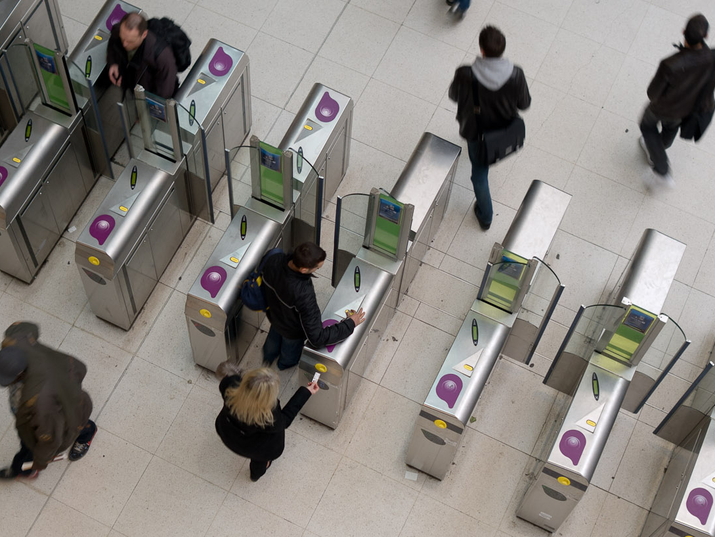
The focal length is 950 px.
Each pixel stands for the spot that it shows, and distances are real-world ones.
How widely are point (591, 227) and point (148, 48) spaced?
329 centimetres

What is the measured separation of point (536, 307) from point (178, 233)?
8.00ft

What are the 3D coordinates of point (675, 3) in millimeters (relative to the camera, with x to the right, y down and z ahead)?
(2573, -2143, 7802)

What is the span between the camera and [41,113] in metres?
5.96

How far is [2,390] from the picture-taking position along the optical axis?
588 centimetres

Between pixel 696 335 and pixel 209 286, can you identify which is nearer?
pixel 209 286

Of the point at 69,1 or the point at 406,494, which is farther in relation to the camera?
the point at 69,1

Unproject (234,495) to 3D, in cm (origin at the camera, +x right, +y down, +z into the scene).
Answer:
(-75, 137, 569)

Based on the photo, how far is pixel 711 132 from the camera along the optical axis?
729 cm

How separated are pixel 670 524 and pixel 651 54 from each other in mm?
3924

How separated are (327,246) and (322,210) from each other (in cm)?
43

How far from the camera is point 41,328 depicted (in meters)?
6.12

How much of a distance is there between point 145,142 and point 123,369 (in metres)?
1.46

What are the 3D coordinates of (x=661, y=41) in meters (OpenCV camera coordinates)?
(2.40, -1.80, 7.63)

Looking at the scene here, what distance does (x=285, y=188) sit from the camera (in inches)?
222

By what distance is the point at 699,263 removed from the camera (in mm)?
6745

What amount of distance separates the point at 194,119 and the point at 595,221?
9.68 feet

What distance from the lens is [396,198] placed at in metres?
5.80

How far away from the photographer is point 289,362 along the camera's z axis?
587 cm

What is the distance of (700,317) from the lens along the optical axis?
6542mm

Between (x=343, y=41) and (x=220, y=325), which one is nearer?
(x=220, y=325)
